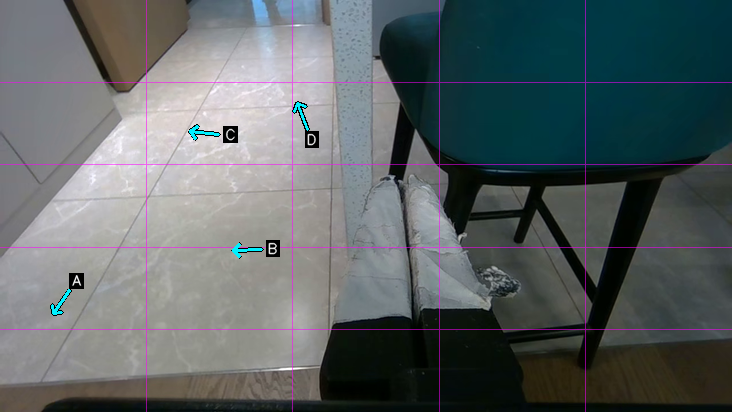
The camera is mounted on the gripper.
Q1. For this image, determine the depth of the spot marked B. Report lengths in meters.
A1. 1.0 m

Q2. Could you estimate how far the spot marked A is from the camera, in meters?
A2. 0.9 m

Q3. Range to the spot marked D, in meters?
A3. 1.7 m

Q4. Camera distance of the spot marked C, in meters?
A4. 1.5 m

